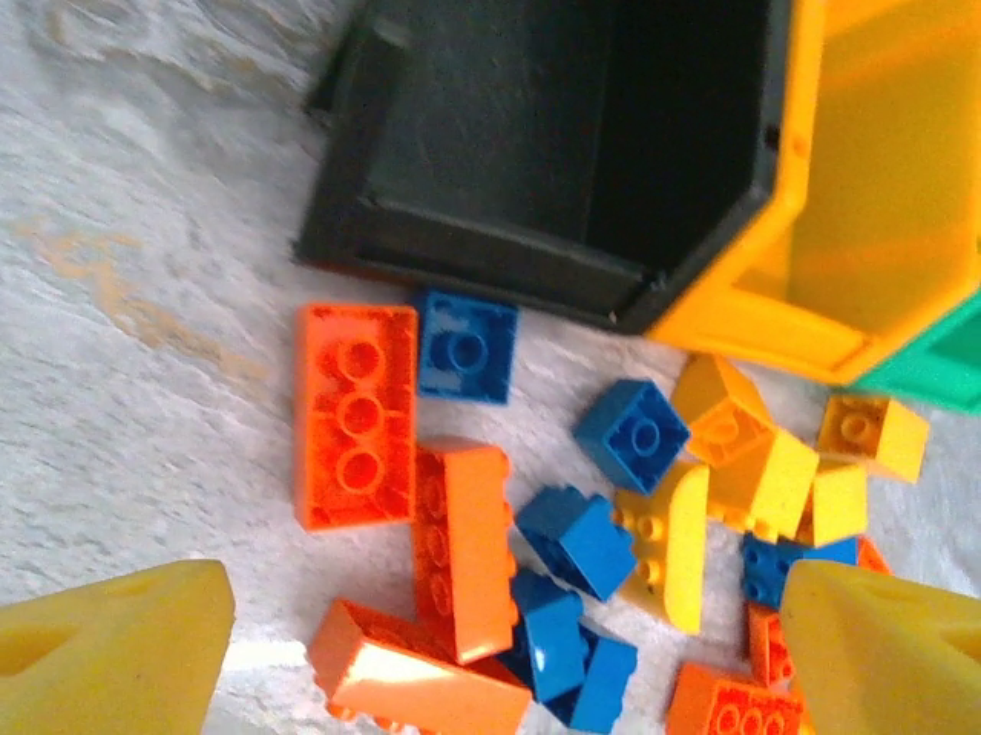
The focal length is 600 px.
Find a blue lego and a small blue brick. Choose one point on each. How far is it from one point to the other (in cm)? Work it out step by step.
Blue lego: pixel (632, 432), depth ≈ 22.1 cm
Small blue brick: pixel (468, 336), depth ≈ 19.1 cm
Gap in the image plane ≈ 6.8 cm
Depth gap = 22.1 − 19.1 = 3.0 cm
Distance = √(gap in the image plane² + depth gap²) = √(6.8² + 3.0²) = 7.4 cm
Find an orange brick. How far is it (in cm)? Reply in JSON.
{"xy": [465, 562], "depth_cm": 17.9}
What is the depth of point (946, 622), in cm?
6.9
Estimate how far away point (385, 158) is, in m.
0.194
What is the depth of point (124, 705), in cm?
6.9
